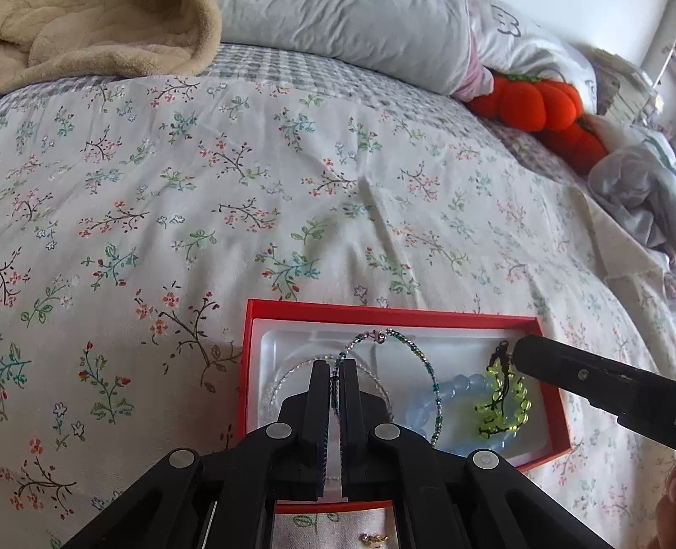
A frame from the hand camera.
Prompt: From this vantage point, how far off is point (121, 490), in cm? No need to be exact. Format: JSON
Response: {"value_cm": 10}

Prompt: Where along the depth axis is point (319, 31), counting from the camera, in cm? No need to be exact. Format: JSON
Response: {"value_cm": 45}

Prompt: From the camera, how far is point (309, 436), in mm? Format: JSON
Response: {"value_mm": 75}

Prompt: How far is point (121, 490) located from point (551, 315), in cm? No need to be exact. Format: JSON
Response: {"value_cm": 38}

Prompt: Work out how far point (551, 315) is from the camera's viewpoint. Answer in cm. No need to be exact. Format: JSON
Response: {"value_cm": 26}

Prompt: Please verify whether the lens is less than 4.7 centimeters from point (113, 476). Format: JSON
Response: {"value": false}

